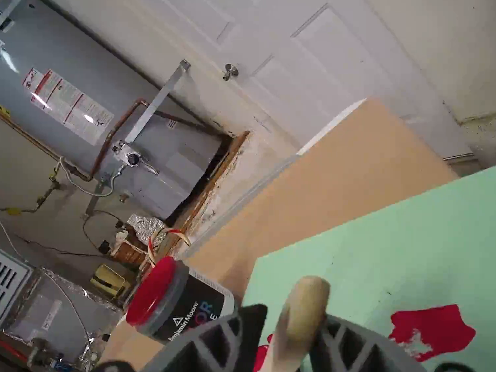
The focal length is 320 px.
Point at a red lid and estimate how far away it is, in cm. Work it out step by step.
Location: (155, 284)
Endpoints: (131, 324), (171, 257)
Size in the image = √((171 - 131)² + (324 - 257)²) = 78 px
Real size ≈ 6.6 cm
Depth = focal length × real size / size in the image = 320 × 6.6 / 78 = 27.1 cm
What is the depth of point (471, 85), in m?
0.901
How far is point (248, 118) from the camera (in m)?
1.676
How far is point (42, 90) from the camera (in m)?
1.369
